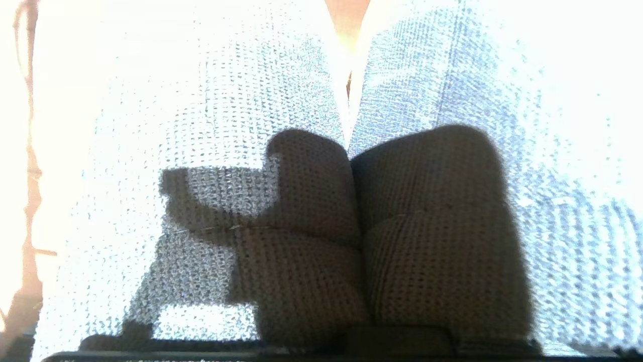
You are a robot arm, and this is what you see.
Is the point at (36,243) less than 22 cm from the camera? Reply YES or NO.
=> NO
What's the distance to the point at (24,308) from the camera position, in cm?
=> 49 cm
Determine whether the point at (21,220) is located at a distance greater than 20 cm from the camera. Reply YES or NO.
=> YES
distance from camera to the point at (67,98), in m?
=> 0.46 m
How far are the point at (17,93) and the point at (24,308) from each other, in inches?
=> 13 in
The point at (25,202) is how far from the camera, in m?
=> 0.47 m
